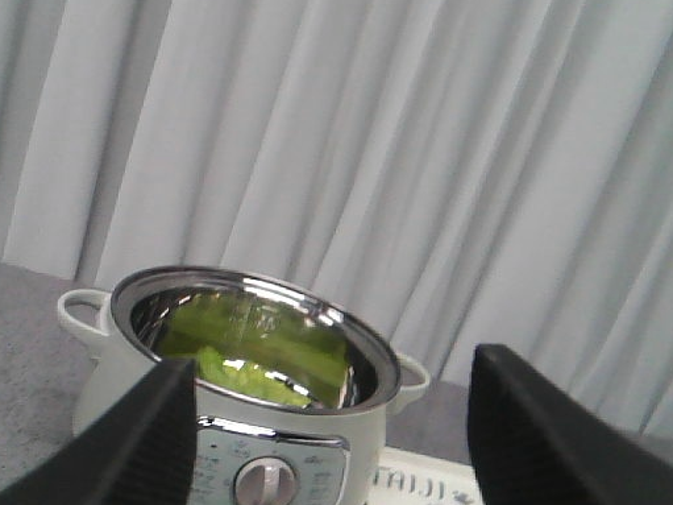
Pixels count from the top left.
Guess how far the point at 100,423 is from the lens.
(A) 4.4 centimetres (B) 9.1 centimetres
Answer: (B)
Distance from camera to the point at 265,25: does it exceed 40 centimetres?
(A) No (B) Yes
Answer: (B)
Estimate depth: the point at 167,121.
(A) 77.3 centimetres (B) 42.5 centimetres (C) 23.4 centimetres
Answer: (A)
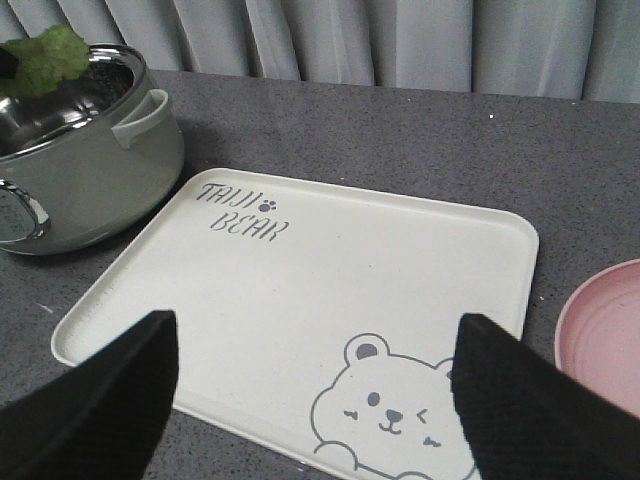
Guess how far the point at 424,434 is from the lens.
(A) 55.2 centimetres (B) 33.5 centimetres (C) 20.3 centimetres
Answer: (B)
Distance from camera to the point at 450,315: does it exceed 60 centimetres?
(A) Yes (B) No
Answer: (B)
Estimate depth: the point at 325,270.
(A) 45.6 centimetres (B) 22.2 centimetres (C) 193.6 centimetres (D) 94.0 centimetres
Answer: (A)
